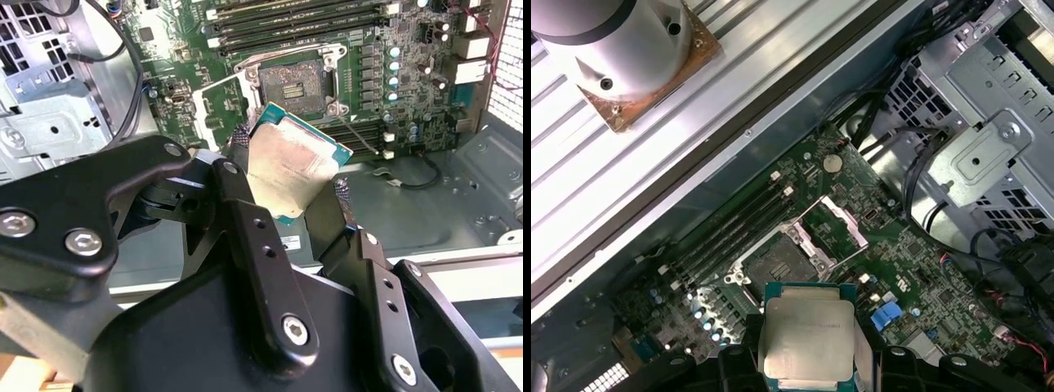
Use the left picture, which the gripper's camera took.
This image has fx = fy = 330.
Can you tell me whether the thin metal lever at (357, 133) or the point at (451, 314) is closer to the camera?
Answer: point at (451, 314)
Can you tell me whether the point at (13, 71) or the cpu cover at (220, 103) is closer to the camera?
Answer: point at (13, 71)
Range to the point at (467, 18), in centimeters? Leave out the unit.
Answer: 25.9
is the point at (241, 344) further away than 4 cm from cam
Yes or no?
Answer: Yes.
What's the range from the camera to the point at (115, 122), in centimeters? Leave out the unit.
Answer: 34.9
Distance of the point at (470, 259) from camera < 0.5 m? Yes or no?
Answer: Yes.
